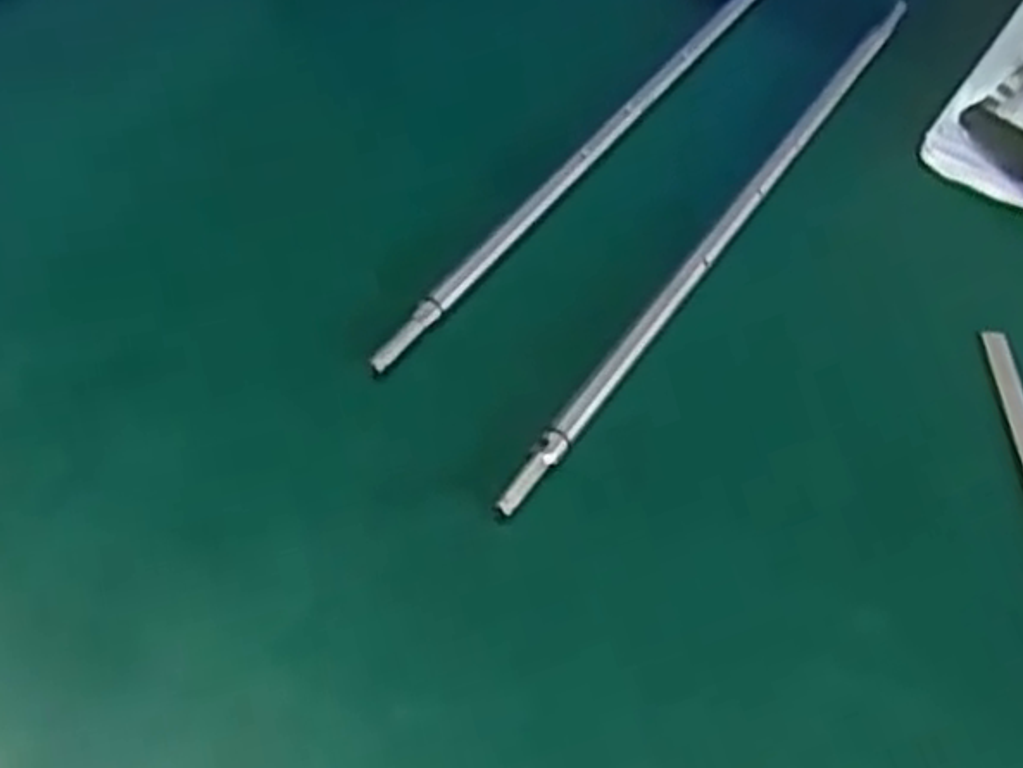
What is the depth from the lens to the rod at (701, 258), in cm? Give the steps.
Opposite edges: (904, 11), (499, 512)
Actual size parallel to the image plane ≈ 19.3 cm
Size in the image = √((904 - 499)² + (512 - 11)²) = 644 px
Focal length ≈ 1290 px
Distance from the camera = focal length × actual size / size in the image = 1290 × 19.3 / 644 = 38.7 cm
